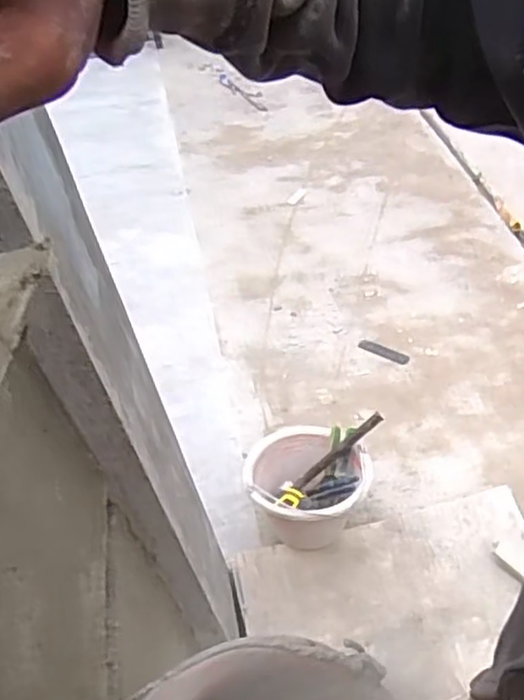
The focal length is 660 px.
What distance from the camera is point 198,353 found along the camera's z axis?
1.753m

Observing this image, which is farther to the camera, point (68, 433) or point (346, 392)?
point (346, 392)

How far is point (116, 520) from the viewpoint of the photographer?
0.747m

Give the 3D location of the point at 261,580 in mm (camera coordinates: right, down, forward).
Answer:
(-1, 442, 1243)

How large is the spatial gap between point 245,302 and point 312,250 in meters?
0.310

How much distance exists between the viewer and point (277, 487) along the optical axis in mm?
1293

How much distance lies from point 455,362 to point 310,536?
0.652 m

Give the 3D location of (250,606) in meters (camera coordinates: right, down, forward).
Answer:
(-0.021, 0.479, 1.214)

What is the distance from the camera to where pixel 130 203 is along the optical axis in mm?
2170

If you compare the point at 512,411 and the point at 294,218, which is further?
the point at 294,218

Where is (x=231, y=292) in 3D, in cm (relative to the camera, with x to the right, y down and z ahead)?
(-8.0, -15.4, 188.1)

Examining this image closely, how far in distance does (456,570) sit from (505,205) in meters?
1.293

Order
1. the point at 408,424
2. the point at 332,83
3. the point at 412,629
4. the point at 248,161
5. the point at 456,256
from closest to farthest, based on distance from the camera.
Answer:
1. the point at 332,83
2. the point at 412,629
3. the point at 408,424
4. the point at 456,256
5. the point at 248,161

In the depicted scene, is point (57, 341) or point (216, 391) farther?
point (216, 391)

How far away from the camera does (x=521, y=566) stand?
3.890 feet

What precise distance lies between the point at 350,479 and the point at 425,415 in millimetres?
367

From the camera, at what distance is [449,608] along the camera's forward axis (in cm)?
119.8

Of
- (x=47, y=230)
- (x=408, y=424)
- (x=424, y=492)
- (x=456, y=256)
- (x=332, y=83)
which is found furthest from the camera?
(x=456, y=256)

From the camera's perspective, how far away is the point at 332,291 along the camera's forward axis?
1.896 metres

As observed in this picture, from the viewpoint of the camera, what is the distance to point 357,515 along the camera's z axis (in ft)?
4.411

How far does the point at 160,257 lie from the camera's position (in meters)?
2.086

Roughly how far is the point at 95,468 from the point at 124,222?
1536mm

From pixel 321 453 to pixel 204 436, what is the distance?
0.309 metres
